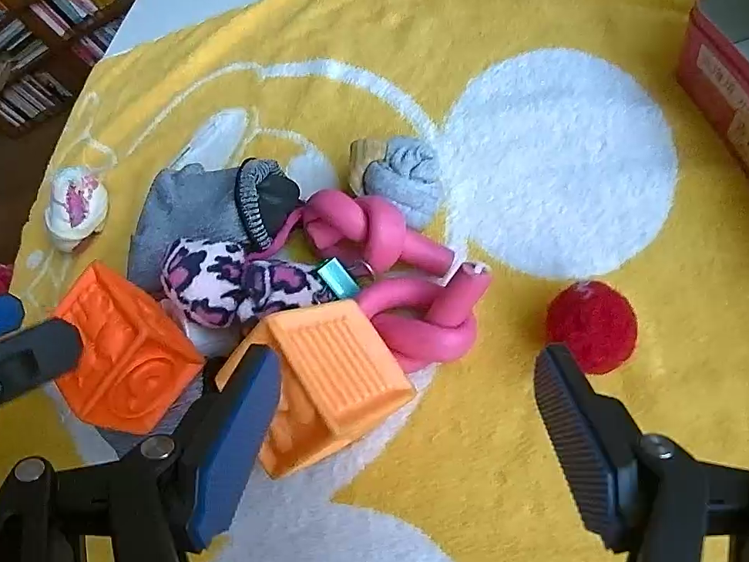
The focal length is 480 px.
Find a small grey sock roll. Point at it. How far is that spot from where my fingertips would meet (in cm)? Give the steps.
Where the fingertips would meet: pixel (409, 360), depth ≈ 12.9 cm
Small grey sock roll: pixel (404, 169), depth ≈ 23.5 cm
Ahead = object depth - fingertip depth = 23.5 - 12.9 = 10.6 cm
Right of the fingertips ≈ -0.1 cm
Down from the fingertips ≈ -6.6 cm
Total distance = √(ahead² + right² + down²) = √(10.6² + (-0.1)² + (-6.6)²) = 12.5 cm
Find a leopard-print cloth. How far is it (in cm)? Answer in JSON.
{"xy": [237, 281], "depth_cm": 21.4}
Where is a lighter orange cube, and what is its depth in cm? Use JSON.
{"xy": [327, 373], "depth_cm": 17.3}
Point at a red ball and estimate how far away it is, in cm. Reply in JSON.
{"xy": [590, 325], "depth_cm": 17.4}
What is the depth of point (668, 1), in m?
0.28
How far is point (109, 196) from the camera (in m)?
0.34
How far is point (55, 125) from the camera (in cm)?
171.4
